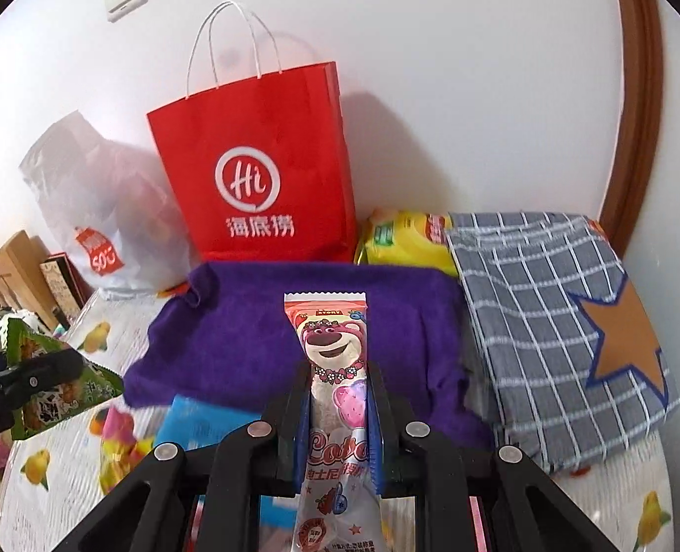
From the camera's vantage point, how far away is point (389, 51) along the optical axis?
0.32 m

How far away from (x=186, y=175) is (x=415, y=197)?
0.33m

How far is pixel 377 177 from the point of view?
17.24 inches

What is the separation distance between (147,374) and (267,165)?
267 mm

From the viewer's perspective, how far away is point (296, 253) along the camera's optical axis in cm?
39.0

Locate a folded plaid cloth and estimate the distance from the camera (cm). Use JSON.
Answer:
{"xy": [545, 303], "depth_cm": 30.3}

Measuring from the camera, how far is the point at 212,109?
0.900ft

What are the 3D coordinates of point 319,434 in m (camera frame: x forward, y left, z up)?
(0.089, 0.007, -0.051)

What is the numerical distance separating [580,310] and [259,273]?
1.383ft

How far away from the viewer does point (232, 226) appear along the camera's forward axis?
0.38 metres

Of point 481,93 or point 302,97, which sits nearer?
point 302,97

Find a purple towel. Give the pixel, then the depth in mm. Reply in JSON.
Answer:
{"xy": [243, 332], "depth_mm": 353}

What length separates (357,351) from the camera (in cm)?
11.1

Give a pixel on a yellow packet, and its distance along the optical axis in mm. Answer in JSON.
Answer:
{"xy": [402, 243], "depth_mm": 390}

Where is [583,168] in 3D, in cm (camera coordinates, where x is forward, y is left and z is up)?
(36.4, -40.0, 18.5)

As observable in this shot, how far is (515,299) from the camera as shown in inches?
12.19

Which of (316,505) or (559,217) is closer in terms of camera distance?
(316,505)

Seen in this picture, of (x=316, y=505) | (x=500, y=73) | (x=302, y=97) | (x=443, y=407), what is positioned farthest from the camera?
(x=500, y=73)

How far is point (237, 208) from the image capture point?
36.2 cm

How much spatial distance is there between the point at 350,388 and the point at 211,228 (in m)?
0.35
